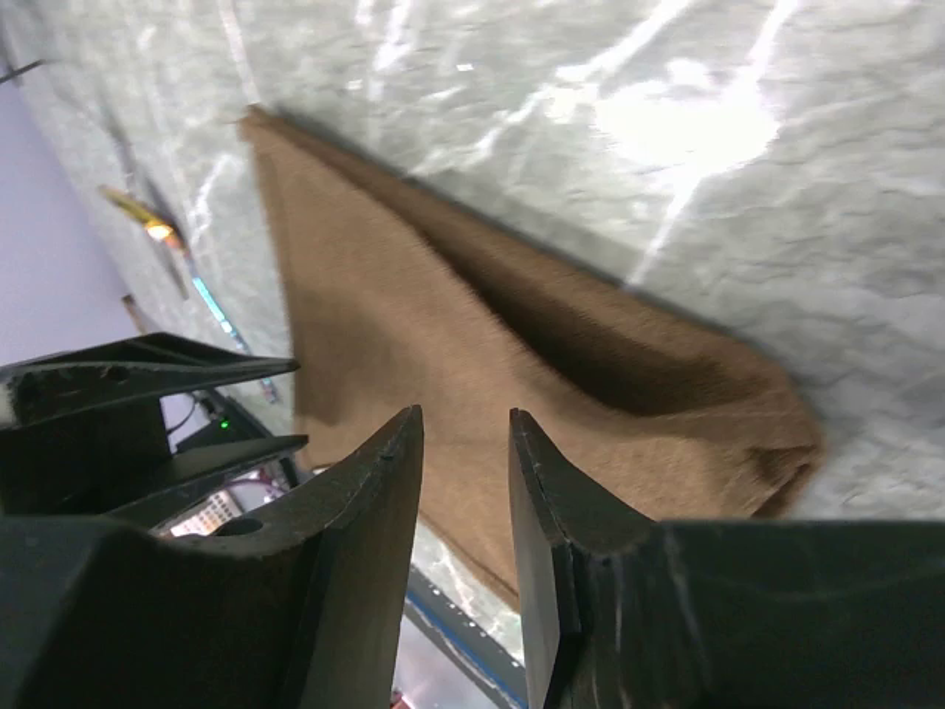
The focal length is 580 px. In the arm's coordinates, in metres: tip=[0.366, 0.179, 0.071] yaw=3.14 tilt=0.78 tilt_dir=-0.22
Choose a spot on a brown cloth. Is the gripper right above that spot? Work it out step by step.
Brown cloth: pixel (421, 303)
Where the gripper would land: (576, 339)
Gap right in the picture: about -0.067 m
Gap up in the picture: about -0.019 m (as if seen from straight overhead; perspective puts the point's pixel above the landing spot)
Picture right, in the arm's axes = (cos(yaw), sin(yaw)) = (cos(3.14), sin(3.14)) = (-1.000, 0.002)
Picture up, in the arm's axes = (-sin(yaw), cos(yaw)) = (-0.002, -1.000)
Move = gap right * picture right + gap up * picture up = -0.067 * (-1.000, 0.002) + (-0.019) * (-0.002, -1.000) = (0.067, 0.019) m
Target = tip + move = (0.366, 0.179) + (0.067, 0.019) = (0.433, 0.198) m
Distance to move = sqrt(0.067^2 + 0.019^2) = 0.070 m
Lined up (within 0.02 m)? 0.070 >= 0.02, so no
